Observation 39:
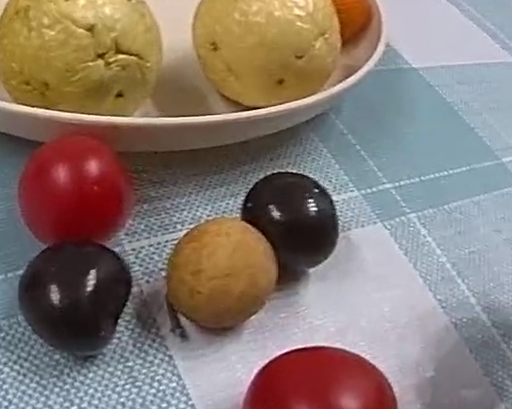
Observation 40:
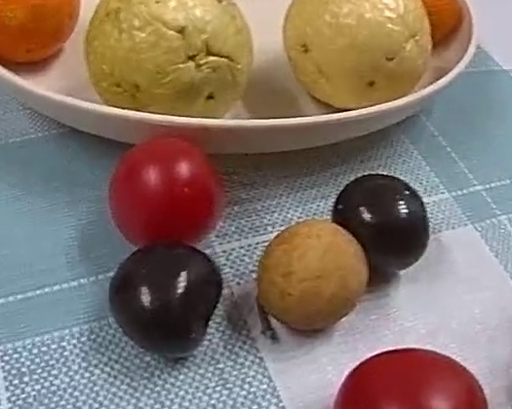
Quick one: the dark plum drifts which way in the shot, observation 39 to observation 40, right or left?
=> right
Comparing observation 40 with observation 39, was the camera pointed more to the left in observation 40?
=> yes
